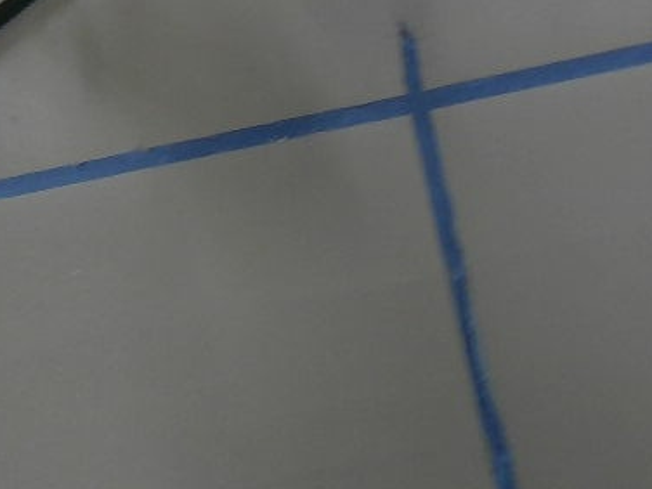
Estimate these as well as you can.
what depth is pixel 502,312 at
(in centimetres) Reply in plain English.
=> From where the picture was taken, pixel 502,312 is about 36.1cm away.
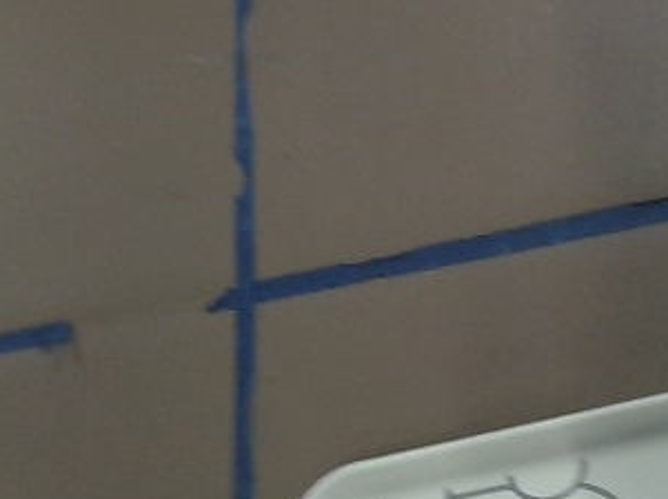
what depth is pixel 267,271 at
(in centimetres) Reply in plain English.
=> From where the picture was taken, pixel 267,271 is about 42.5cm away.
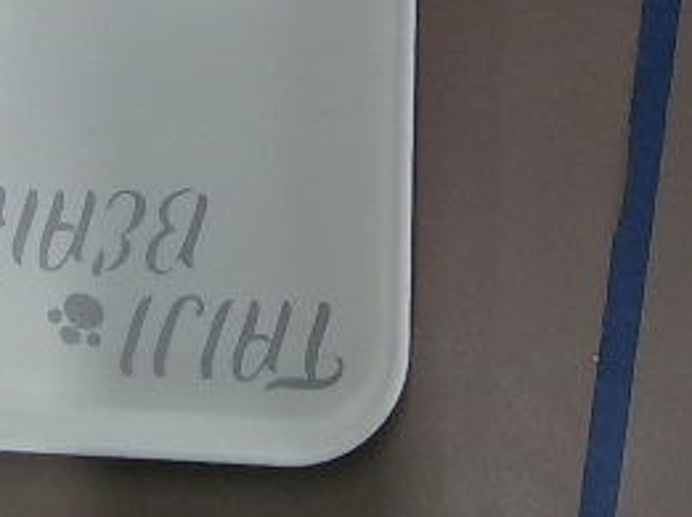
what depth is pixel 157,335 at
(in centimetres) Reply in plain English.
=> From where the picture was taken, pixel 157,335 is about 35.8cm away.
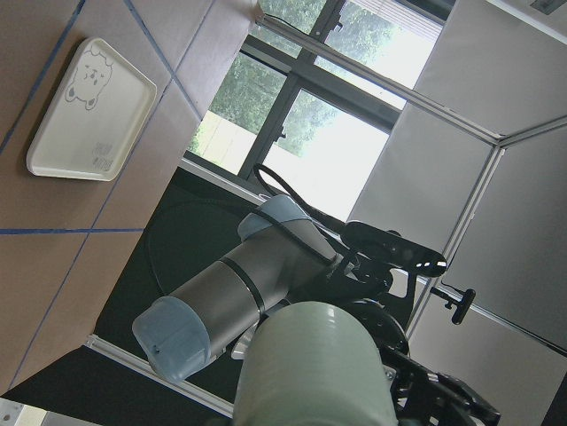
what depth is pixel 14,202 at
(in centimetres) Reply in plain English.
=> From where the picture was taken, pixel 14,202 is about 61.2cm away.
